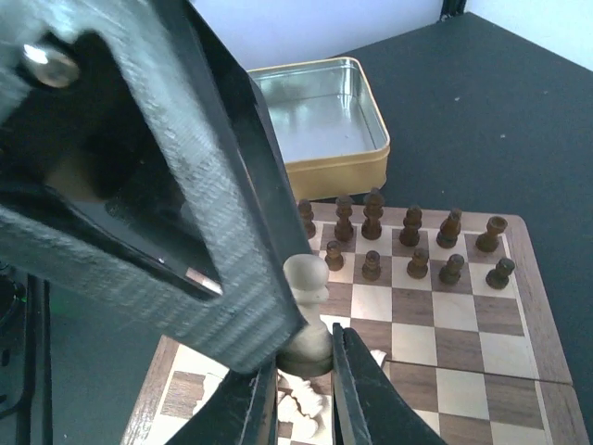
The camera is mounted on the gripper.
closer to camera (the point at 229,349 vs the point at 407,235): the point at 229,349
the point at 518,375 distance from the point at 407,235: 124 millimetres
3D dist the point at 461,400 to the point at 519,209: 208 millimetres
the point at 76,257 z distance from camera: 66 millimetres
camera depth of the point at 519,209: 353 millimetres
